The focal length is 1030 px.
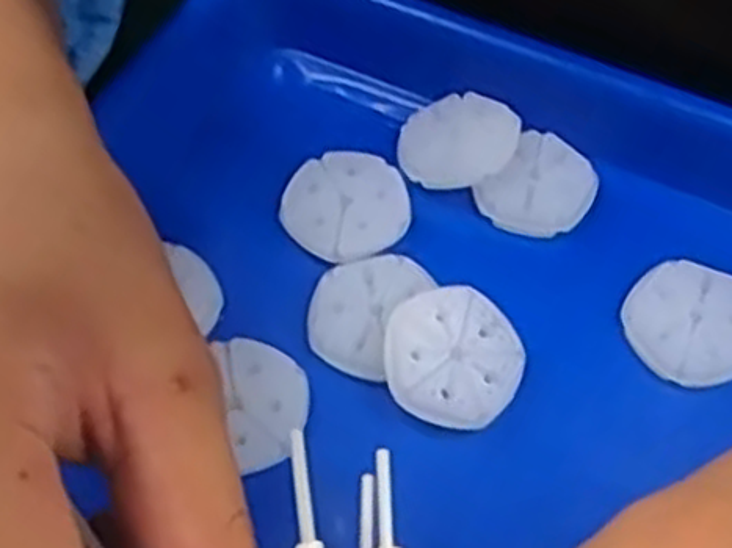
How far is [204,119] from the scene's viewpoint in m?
0.340

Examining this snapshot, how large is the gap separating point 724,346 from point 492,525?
0.081 meters

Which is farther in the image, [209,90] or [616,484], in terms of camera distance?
[209,90]

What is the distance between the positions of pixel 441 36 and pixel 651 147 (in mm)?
81

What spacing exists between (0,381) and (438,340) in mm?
145

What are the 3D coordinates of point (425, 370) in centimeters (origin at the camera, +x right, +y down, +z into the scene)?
(1.6, 2.6, 27.5)

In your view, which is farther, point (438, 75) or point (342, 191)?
point (438, 75)

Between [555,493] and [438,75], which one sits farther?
[438,75]

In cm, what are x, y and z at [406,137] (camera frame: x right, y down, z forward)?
(1.3, -4.4, 32.8)

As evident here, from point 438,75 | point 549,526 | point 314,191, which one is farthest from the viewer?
point 438,75

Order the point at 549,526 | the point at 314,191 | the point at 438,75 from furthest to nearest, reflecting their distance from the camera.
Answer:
the point at 438,75 > the point at 314,191 > the point at 549,526

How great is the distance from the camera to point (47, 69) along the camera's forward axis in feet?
0.737

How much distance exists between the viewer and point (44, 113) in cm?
20.9

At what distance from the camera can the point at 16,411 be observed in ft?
0.499

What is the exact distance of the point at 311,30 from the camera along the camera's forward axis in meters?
0.353

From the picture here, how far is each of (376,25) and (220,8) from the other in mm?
54

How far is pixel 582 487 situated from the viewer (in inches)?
11.14

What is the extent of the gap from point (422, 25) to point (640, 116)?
0.081 metres

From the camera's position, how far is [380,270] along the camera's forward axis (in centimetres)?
30.0

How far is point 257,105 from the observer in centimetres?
35.1

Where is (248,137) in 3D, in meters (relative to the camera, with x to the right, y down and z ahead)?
(-0.039, -0.046, 0.348)

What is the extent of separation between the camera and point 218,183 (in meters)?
0.340

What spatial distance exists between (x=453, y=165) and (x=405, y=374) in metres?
0.076
